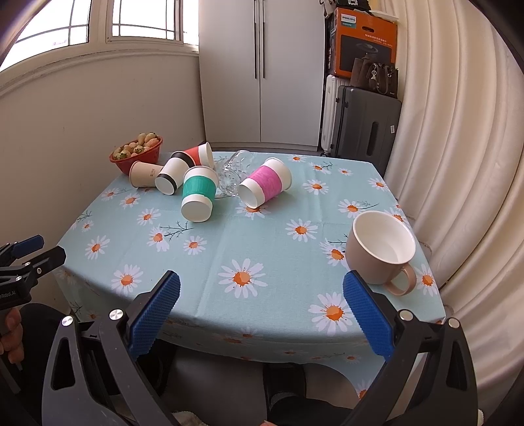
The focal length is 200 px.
Which way in the image would the beige mug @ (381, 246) need to slide to cover the teal-sleeved cup, right or left? Answer: left
Which direction, left or right, would a camera pan that heads toward the beige mug? Answer: right
If the photo is rotated 90 degrees clockwise, which ends up farther left: the teal-sleeved cup or the beige mug? Answer: the beige mug
Suppose the image is rotated 180 degrees. Which of the beige mug or the teal-sleeved cup would end up nearer the bottom edge? Answer: the teal-sleeved cup
